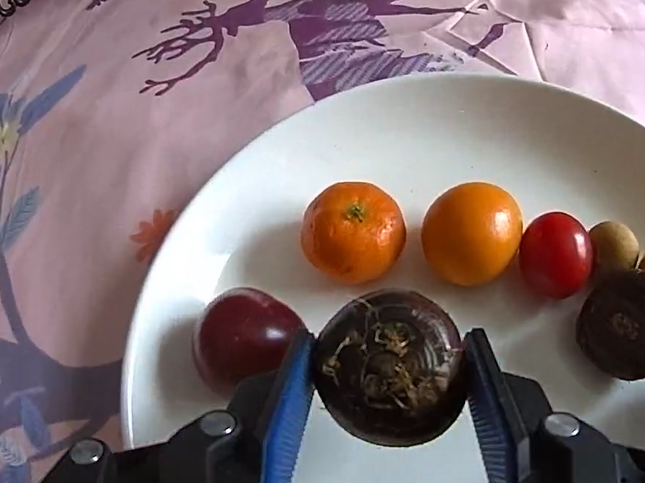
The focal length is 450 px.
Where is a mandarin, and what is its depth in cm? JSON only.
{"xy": [353, 232], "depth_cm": 15.4}
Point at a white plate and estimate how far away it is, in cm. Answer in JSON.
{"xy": [504, 111], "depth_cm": 19.6}
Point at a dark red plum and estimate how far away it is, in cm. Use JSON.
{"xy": [240, 338], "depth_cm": 12.8}
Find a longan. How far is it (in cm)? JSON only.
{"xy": [613, 245], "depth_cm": 16.0}
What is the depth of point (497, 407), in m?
0.087
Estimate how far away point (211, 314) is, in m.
0.130
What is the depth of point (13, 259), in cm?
18.1
